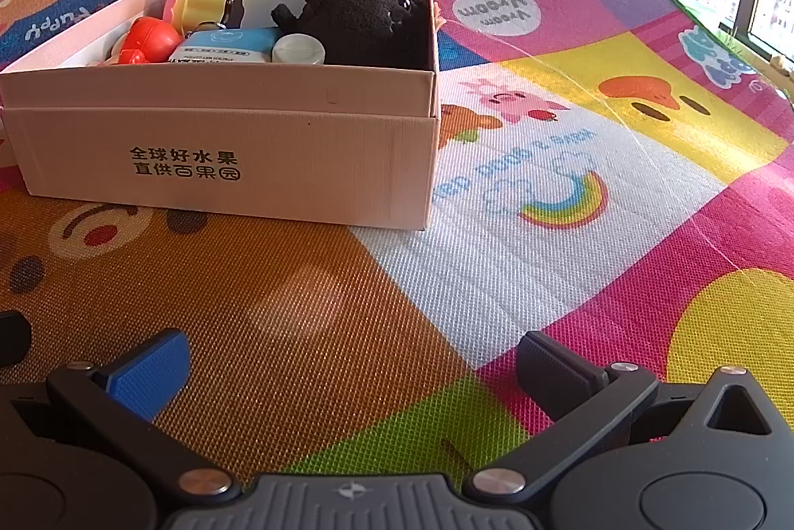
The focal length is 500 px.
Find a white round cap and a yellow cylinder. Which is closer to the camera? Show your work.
White round cap: pixel (297, 49), depth ≈ 23.9 cm
Yellow cylinder: pixel (205, 3), depth ≈ 29.8 cm
Compare the depths: 23.9 < 29.8
Closer: white round cap
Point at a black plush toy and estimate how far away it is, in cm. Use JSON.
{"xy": [364, 19], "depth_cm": 23.4}
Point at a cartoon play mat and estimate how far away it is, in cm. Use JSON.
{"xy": [578, 139], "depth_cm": 25.9}
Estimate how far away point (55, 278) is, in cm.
17.7
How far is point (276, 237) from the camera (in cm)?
19.7
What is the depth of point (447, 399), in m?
0.140
